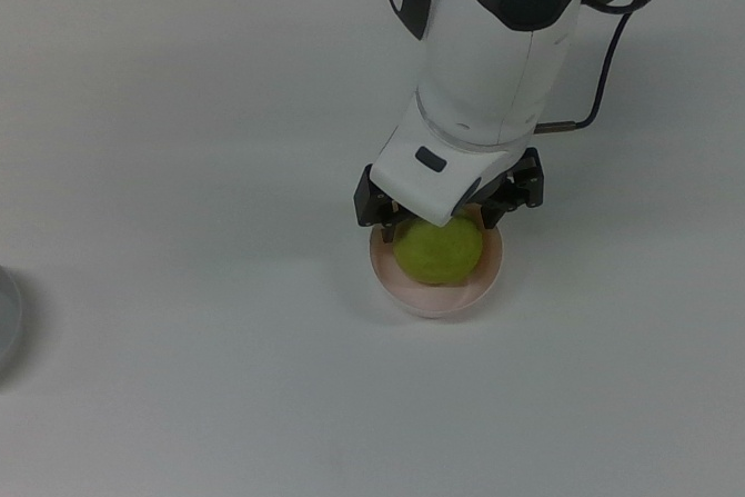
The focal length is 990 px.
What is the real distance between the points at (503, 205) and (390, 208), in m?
0.09
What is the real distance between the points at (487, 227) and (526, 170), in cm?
9.5
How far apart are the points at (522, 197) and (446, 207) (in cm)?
17.3
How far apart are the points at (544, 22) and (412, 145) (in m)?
0.14
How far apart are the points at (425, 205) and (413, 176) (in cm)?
2.1
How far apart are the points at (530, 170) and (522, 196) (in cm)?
3.8
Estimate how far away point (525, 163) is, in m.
0.79
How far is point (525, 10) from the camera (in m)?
0.55
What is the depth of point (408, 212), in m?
0.80
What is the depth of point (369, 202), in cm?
77.9
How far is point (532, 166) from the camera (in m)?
0.79
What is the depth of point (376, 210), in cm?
79.2
